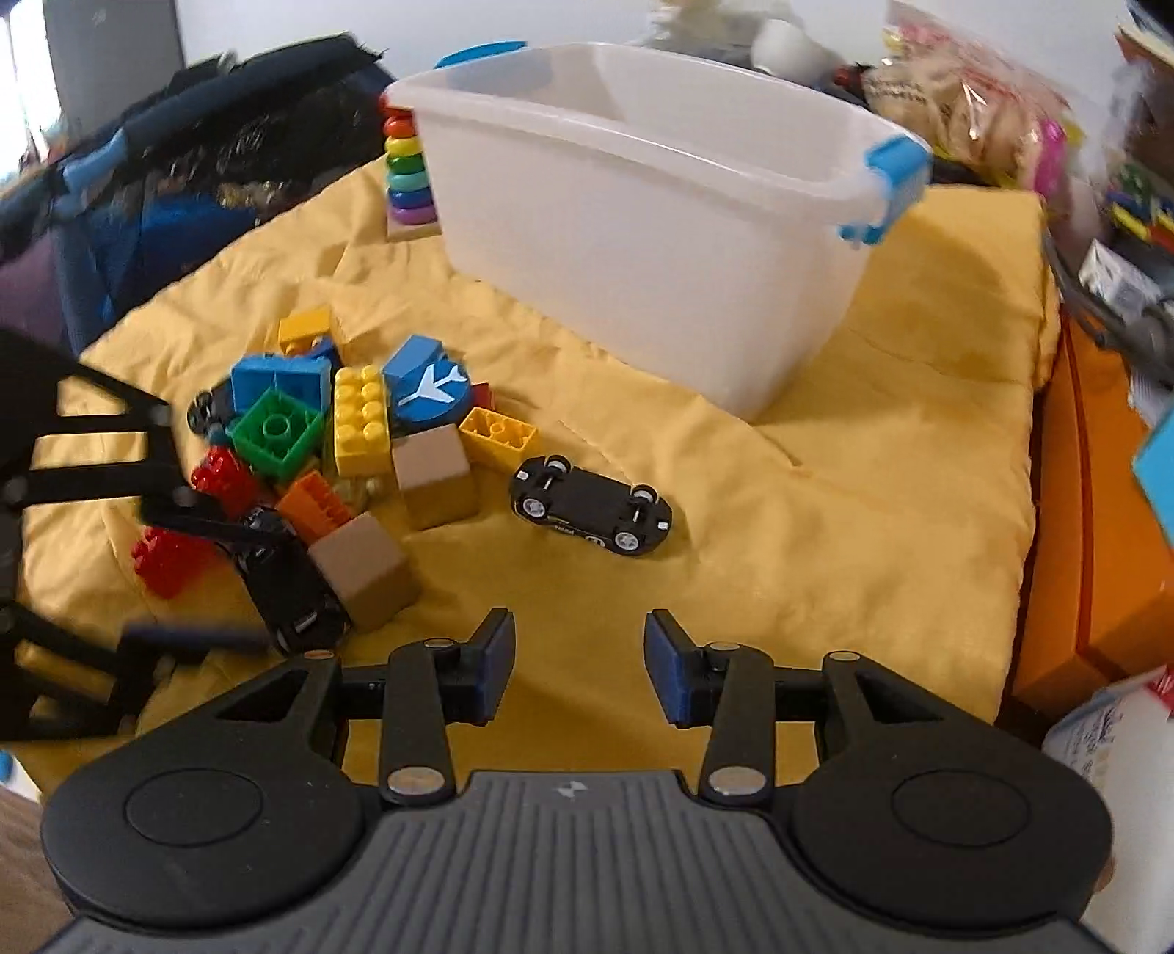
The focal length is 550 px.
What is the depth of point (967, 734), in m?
0.056
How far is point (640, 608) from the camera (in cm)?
19.9
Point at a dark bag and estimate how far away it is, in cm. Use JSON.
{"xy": [184, 183], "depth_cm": 79.4}
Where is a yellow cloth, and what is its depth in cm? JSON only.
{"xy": [844, 514], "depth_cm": 21.9}
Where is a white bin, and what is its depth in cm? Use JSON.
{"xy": [646, 220], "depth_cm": 20.1}
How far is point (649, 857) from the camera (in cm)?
4.4
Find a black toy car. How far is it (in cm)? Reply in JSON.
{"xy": [591, 506], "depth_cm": 21.0}
